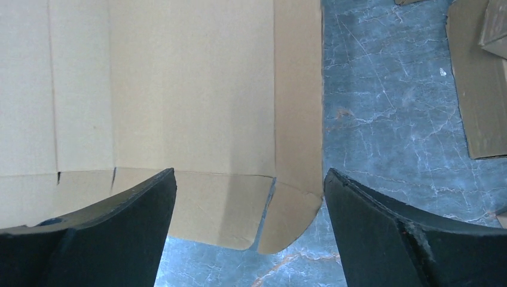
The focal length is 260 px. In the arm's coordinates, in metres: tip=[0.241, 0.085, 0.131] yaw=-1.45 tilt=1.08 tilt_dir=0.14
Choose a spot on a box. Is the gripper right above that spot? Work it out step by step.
Box: at (493, 34)
Where the gripper would land: (252, 180)
Error right in the picture ≈ 0.208 m
Error up in the picture ≈ 0.124 m
Picture right, in the arm's axes = (cos(yaw), sin(yaw)) = (cos(-1.45), sin(-1.45)) = (0.121, -0.993)
Picture up, in the arm's axes = (-sin(yaw), cos(yaw)) = (0.993, 0.121)
Move = error right × picture right + error up × picture up = 0.208 × (0.121, -0.993) + 0.124 × (0.993, 0.121) = (0.148, -0.192) m
New position = tip + move = (0.241, 0.085) + (0.148, -0.192) = (0.389, -0.107) m
Distance to move = √(0.148² + (-0.192)²) = 0.242 m
Lined up (within 0.02 m)? 0.242 ≥ 0.02, so no
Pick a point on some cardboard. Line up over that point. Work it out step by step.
Cardboard: at (152, 86)
Where the gripper would land: (252, 180)
Error right in the picture ≈ -0.100 m
Error up in the picture ≈ 0.092 m
Picture right, in the arm's axes = (cos(yaw), sin(yaw)) = (cos(-1.45), sin(-1.45)) = (0.121, -0.993)
Picture up, in the arm's axes = (-sin(yaw), cos(yaw)) = (0.993, 0.121)
Move = error right × picture right + error up × picture up = -0.100 × (0.121, -0.993) + 0.092 × (0.993, 0.121) = (0.079, 0.110) m
New position = tip + move = (0.241, 0.085) + (0.079, 0.110) = (0.320, 0.195) m
Distance to move = √(0.079² + 0.110²) = 0.135 m
Lined up to begin with (within 0.02 m)? 0.135 ≥ 0.02, so no
